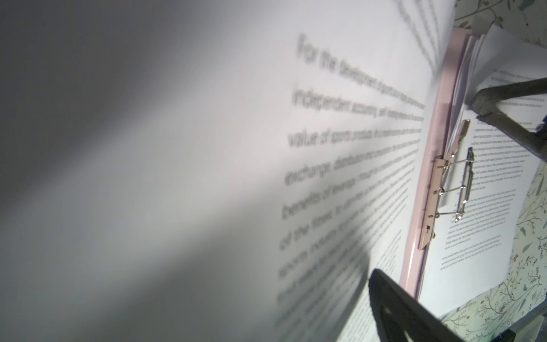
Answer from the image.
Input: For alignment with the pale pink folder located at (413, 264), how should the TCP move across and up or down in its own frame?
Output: Shift 15.4 cm to the right and 9.1 cm down.
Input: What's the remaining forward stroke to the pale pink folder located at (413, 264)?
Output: Around 8.1 cm forward.
